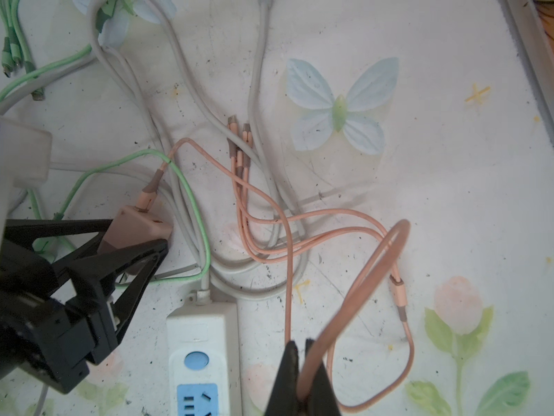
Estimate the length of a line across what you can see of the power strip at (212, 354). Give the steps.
Physical span ~ 5.5 cm
Edge pixels: (169, 356), (238, 353)
Span in pixels = sqrt((238 - 169)**2 + (356 - 353)**2) = 69 px
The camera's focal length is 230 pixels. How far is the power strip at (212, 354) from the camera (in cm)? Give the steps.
Distance from the camera = focal length * physical span / span in pixels = 230 * 5.5 / 69 = 18.3 cm
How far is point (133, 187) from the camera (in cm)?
22.6
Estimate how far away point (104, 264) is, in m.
0.15
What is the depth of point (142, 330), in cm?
22.1
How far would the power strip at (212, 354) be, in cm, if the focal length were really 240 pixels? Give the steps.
Distance from the camera = focal length * physical span / span in pixels = 240 * 5.5 / 69 = 19.1 cm
